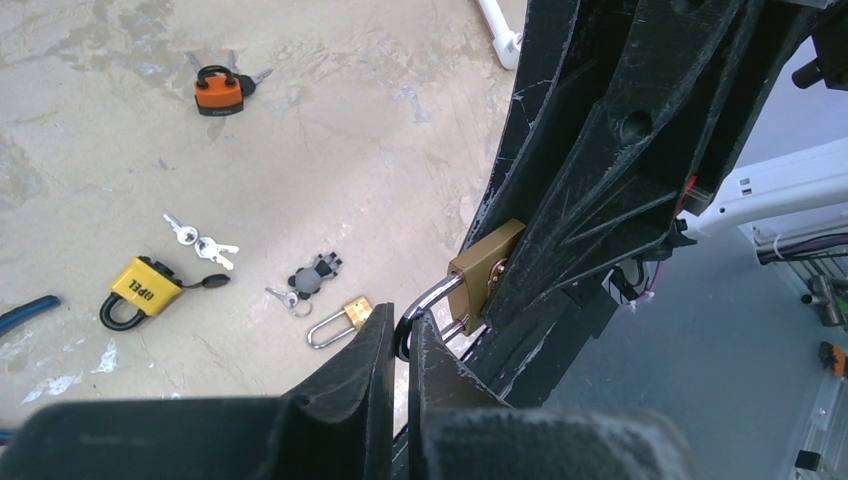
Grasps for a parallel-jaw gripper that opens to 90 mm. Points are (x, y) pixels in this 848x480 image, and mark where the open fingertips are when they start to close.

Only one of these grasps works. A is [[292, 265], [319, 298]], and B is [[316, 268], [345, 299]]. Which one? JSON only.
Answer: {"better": "A", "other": "finger_hits_object"}

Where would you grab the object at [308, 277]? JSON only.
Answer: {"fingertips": [[279, 294], [354, 254]]}

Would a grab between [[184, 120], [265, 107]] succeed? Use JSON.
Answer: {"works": false, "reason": "misses"}

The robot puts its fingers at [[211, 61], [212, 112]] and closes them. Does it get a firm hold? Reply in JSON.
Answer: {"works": true}

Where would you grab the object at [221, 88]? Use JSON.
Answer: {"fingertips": [[175, 92], [256, 81]]}

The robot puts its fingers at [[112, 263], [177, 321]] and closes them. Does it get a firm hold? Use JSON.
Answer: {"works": true}

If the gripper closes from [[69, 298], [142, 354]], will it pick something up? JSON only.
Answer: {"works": false, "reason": "slips"}

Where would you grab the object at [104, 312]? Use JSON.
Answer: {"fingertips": [[114, 273], [169, 321]]}

